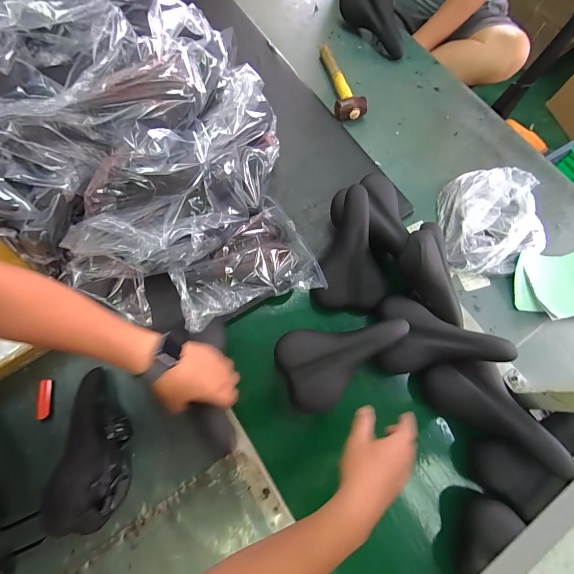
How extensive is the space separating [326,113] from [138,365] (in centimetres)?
78.4

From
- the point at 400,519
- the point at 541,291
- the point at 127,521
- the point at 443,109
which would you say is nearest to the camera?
the point at 127,521

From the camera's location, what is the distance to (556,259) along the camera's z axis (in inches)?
29.15

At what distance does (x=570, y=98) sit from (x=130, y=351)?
2.540 m

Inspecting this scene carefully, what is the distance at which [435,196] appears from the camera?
799 mm

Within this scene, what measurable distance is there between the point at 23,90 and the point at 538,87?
2.540 metres

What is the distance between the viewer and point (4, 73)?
425mm

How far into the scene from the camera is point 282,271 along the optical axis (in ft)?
2.066

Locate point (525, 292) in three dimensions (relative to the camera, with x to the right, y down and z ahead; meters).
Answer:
(0.553, 0.014, 0.713)

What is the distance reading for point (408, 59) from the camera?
3.155 ft

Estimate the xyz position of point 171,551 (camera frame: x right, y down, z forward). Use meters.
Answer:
(-0.202, 0.462, 0.539)

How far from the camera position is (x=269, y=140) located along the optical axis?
0.746m

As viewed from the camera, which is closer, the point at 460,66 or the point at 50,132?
the point at 50,132

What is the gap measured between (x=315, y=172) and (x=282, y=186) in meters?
0.095

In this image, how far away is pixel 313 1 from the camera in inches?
40.45

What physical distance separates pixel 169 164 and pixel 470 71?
113.4 centimetres

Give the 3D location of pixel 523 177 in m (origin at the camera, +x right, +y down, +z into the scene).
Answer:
(0.561, -0.259, 0.732)

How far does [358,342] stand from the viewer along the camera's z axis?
0.577m

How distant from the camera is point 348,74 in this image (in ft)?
2.983

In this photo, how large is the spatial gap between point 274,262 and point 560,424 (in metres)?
0.634

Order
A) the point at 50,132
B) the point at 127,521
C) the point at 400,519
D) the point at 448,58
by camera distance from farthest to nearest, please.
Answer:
the point at 448,58
the point at 400,519
the point at 127,521
the point at 50,132

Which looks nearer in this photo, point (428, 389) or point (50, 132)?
point (50, 132)
